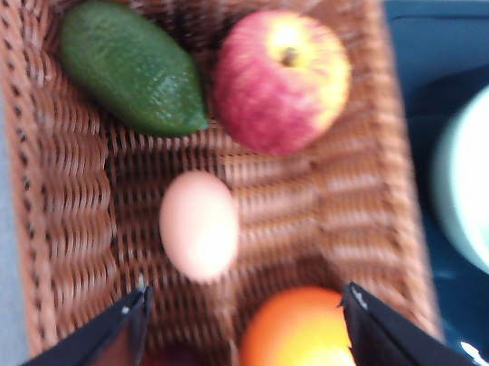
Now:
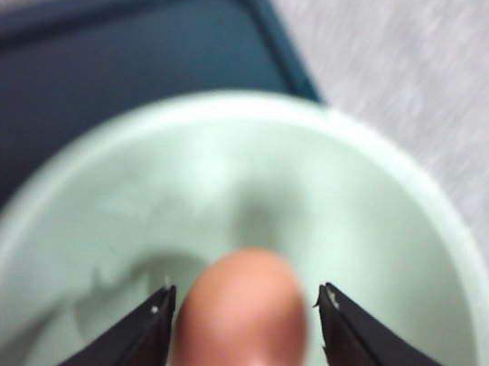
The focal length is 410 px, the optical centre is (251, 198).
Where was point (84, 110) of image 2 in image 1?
[461, 56]
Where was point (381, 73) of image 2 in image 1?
out of view
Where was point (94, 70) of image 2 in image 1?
[471, 38]
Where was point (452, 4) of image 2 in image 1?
out of view
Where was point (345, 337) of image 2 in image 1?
on the gripper
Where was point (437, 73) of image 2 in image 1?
out of view
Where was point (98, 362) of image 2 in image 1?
on the gripper
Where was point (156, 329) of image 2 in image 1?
on the gripper
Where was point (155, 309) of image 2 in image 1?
on the gripper
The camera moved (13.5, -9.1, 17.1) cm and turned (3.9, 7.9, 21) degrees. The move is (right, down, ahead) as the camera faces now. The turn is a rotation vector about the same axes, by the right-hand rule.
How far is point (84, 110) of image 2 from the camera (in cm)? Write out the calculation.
In image 1: (461, 56)
Lens distortion: small
Without the rotation = (461, 56) rotated by (-3.9, -7.9, -21) degrees = (337, 41)
Parallax in x = 337 - 84 = 253 px
Pixels from centre = 337 - 251 = 86 px
Depth = (focal length * move right - pixels from centre * move ahead) / parallax = (410 * 13.5 - 86 * 17.1) / 253 = (5535 - 1470.6) / 253 = 4064.4 / 253 = 16.1 cm
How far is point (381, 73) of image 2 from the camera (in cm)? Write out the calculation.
In image 1: out of view, so can't triangulate
Estimated depth: about 21.5 cm
